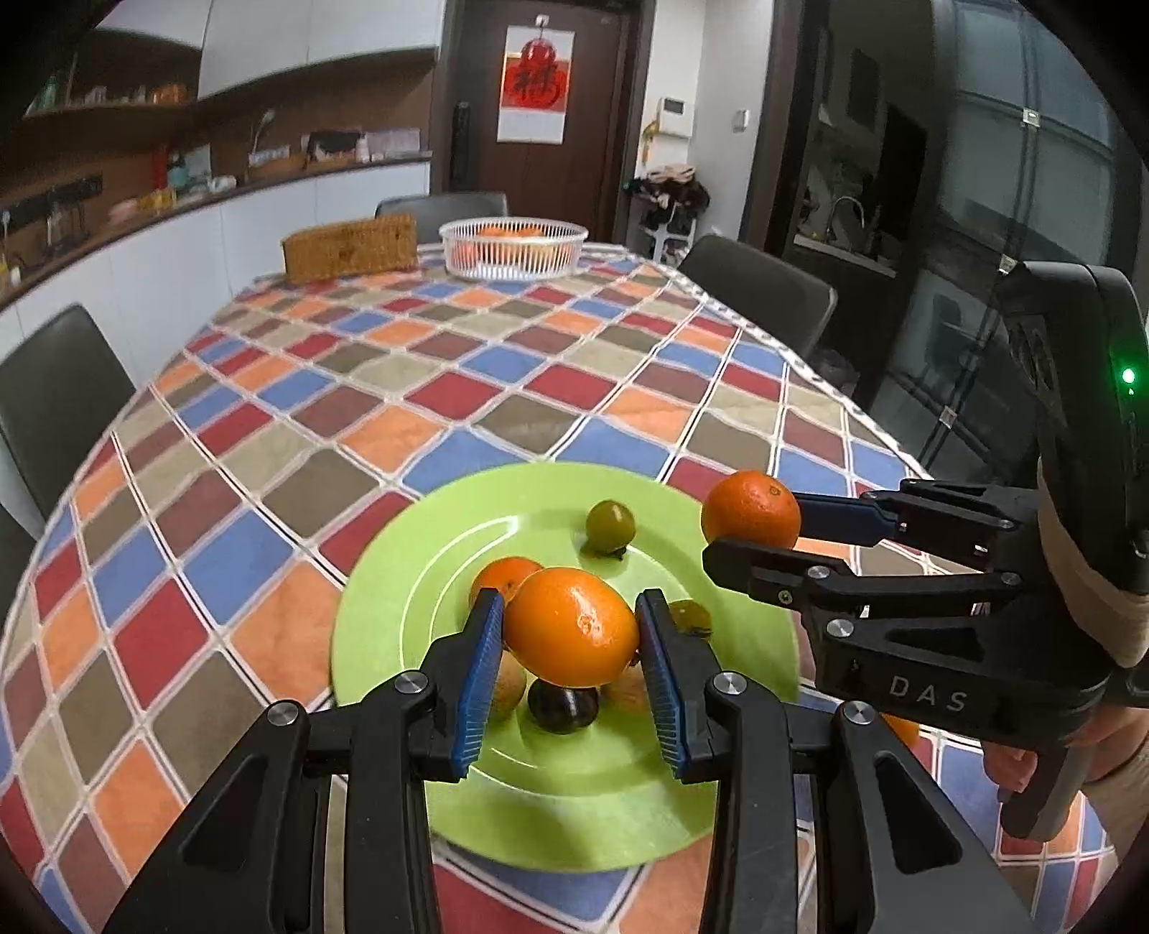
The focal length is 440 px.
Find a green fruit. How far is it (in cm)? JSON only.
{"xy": [611, 526], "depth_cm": 23.4}
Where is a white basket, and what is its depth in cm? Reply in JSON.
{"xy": [514, 248], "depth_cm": 64.6}
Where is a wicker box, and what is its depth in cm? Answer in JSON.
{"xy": [350, 246], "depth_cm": 63.5}
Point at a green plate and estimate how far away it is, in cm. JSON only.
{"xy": [438, 567], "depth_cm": 21.9}
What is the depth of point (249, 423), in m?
0.32
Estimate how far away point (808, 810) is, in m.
0.13
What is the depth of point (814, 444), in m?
0.37
